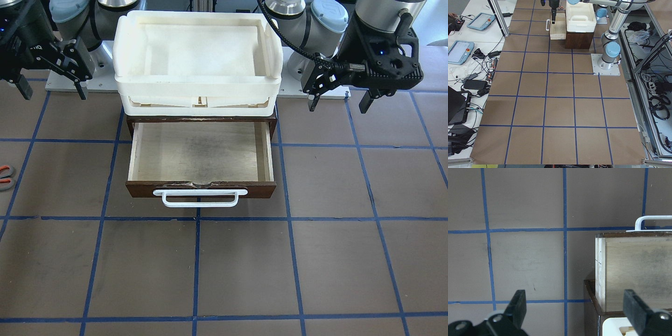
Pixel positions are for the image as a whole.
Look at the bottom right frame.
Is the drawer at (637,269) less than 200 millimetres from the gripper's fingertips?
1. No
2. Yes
1.
